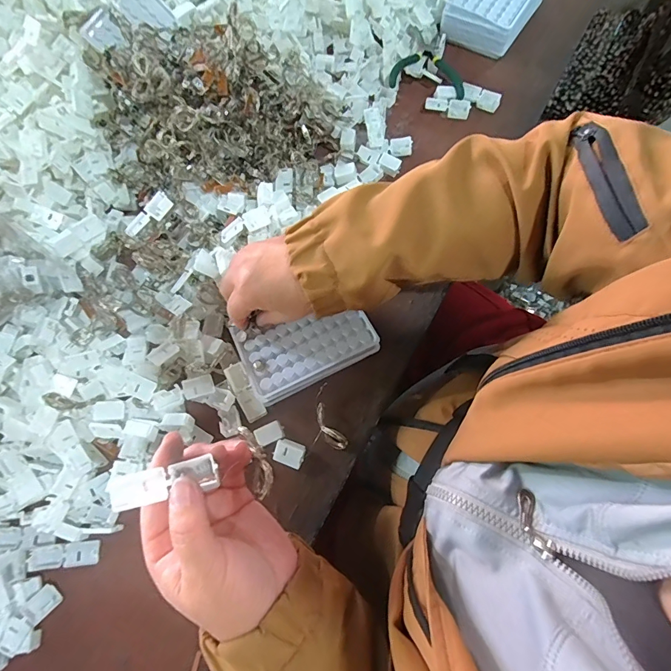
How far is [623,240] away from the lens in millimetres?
236

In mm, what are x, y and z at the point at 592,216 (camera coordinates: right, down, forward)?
(166, -77, 250)

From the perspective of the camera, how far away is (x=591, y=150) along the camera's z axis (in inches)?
10.21

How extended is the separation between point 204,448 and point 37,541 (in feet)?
0.849

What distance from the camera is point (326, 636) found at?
0.793 feet

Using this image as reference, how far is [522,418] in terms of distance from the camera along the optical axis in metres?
0.232

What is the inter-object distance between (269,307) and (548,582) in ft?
0.871

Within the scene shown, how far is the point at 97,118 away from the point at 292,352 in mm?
363

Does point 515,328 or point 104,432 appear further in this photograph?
point 515,328

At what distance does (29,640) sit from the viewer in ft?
1.079

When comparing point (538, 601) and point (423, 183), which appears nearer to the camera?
point (538, 601)

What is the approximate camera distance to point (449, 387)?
1.287 feet

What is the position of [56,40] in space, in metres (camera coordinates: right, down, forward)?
(-0.316, -0.334, 0.454)

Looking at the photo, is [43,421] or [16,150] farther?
[16,150]

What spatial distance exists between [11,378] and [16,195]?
0.200 m

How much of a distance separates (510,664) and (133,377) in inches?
14.02

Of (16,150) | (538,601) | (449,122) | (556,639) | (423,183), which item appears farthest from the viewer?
(449,122)

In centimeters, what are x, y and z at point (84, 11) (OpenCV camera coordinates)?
(-29.0, -37.5, 46.3)

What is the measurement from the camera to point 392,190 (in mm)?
306

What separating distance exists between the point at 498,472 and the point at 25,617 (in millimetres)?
401

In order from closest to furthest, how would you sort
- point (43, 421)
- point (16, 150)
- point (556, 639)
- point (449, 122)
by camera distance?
point (556, 639), point (43, 421), point (16, 150), point (449, 122)

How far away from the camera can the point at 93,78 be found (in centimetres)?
44.2

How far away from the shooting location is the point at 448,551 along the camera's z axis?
0.240m
